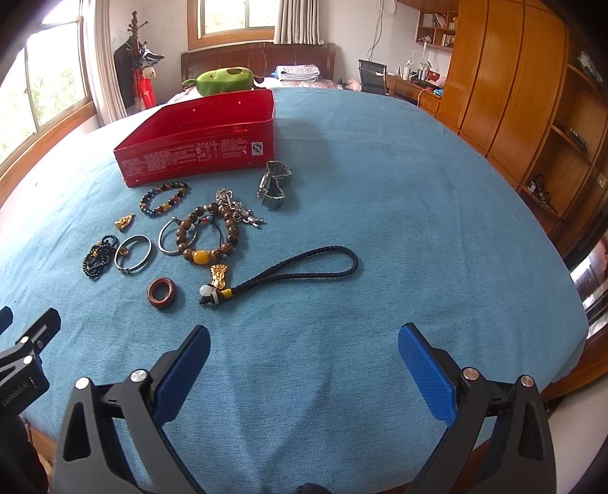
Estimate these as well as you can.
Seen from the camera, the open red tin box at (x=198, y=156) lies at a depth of 0.270 m.
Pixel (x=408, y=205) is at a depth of 0.273 m.
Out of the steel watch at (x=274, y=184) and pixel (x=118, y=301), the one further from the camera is the steel watch at (x=274, y=184).
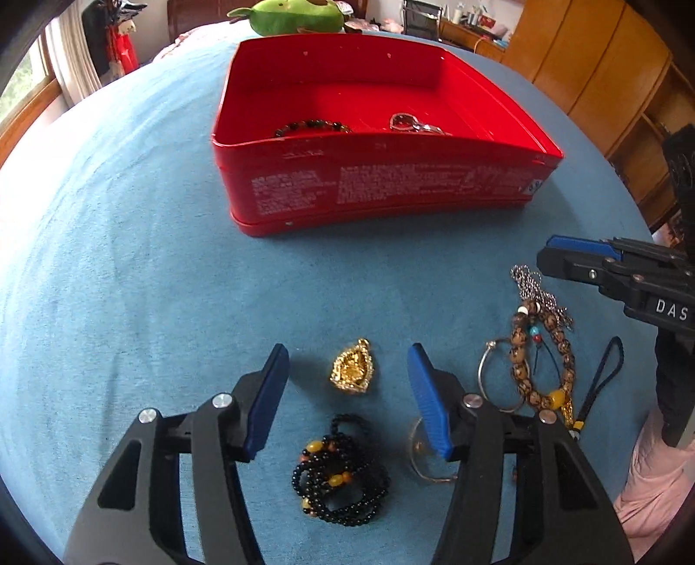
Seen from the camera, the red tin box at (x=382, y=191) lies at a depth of 0.146 m.
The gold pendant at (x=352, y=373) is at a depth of 0.128 m.
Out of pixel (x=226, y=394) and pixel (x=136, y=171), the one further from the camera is pixel (x=136, y=171).
